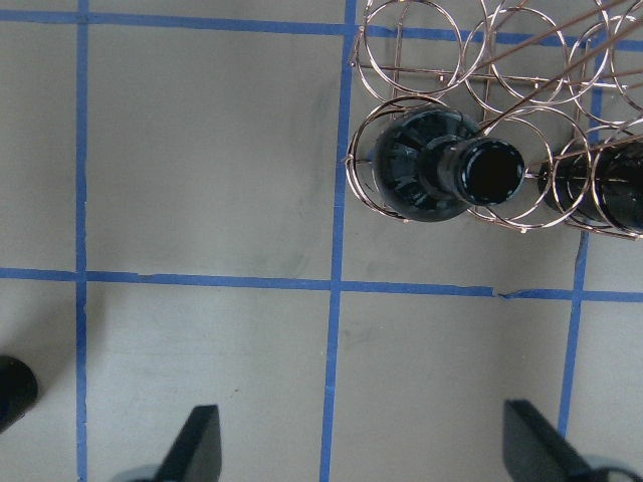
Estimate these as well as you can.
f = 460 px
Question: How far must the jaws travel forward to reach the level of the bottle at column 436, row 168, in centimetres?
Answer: 7.3 centimetres

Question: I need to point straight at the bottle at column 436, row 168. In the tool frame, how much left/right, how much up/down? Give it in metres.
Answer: right by 0.043 metres / up by 0.088 metres

